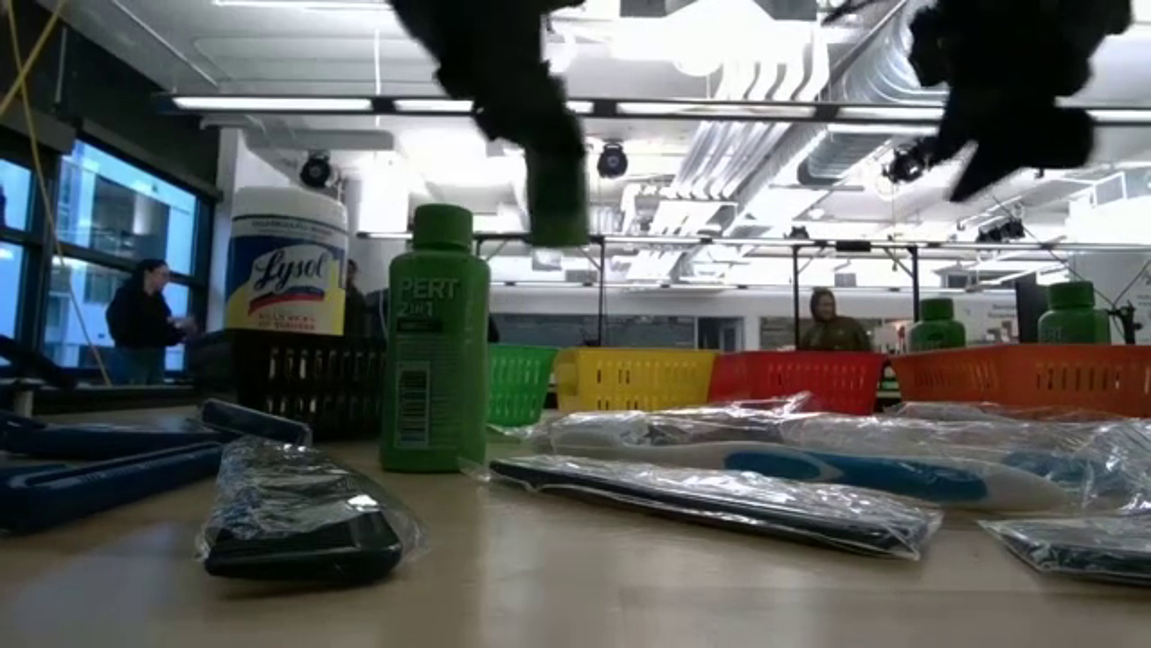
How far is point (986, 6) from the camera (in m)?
0.35
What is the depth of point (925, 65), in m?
0.44
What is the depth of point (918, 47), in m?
0.42
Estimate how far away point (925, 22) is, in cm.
41.3
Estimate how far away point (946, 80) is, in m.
0.45
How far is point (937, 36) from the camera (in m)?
0.41
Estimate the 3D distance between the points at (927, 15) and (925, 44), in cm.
2.0
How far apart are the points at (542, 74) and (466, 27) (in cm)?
4.5
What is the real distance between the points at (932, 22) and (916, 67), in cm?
3.8
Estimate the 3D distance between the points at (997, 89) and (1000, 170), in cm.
6.6
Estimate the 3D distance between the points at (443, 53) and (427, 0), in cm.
8.1
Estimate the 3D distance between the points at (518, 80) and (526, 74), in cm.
0.5
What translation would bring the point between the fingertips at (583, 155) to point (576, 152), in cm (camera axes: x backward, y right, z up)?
1.3, -0.4, -0.2
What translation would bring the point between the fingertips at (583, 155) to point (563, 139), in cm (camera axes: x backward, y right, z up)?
1.6, -1.1, 0.5
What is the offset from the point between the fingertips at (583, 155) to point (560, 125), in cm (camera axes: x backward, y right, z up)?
1.8, -1.3, 1.2
